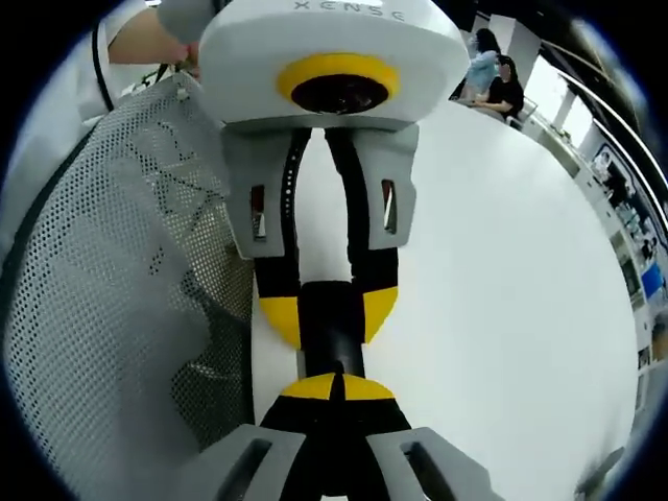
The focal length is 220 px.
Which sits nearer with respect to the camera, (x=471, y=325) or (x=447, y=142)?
(x=471, y=325)

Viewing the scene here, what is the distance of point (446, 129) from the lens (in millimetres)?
351

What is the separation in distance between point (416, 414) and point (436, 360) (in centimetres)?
4.5

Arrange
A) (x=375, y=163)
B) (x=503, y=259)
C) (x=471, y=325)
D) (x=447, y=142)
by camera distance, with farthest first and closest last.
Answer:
(x=447, y=142), (x=503, y=259), (x=471, y=325), (x=375, y=163)

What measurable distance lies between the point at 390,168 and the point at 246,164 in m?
0.066

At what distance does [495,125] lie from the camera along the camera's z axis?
0.478 m

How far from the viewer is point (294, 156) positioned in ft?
0.305

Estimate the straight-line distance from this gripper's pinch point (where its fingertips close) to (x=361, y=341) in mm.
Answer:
19

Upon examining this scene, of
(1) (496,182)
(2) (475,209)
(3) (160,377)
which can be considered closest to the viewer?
(3) (160,377)

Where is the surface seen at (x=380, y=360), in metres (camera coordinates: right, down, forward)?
(0.032, 0.067, 0.146)

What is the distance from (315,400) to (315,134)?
0.325 metres

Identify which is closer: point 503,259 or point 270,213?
point 270,213

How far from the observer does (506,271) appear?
0.190m

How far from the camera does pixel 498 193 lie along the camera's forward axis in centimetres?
25.9

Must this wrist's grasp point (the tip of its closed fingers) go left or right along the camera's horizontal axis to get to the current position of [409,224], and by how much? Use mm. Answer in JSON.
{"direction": "right", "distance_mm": 27}

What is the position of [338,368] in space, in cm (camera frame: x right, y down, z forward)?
(0.2, 6.3, 12.6)

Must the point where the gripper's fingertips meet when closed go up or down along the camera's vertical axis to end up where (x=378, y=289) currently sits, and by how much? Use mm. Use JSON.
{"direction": "up", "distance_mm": 43}

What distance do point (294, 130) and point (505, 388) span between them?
245 millimetres

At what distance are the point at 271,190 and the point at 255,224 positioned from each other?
0.74 inches

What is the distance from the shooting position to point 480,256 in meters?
0.197

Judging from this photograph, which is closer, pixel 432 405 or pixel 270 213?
pixel 270 213

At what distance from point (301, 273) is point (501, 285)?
0.657ft

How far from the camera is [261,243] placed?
0.105m

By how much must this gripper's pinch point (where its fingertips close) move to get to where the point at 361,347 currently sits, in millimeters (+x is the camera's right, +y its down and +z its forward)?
(7, 2, 23)

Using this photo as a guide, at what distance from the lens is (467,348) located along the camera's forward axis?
5.95 inches

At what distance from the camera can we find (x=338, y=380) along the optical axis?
0.339ft

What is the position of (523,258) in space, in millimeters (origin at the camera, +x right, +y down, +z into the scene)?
(236, -11, 202)
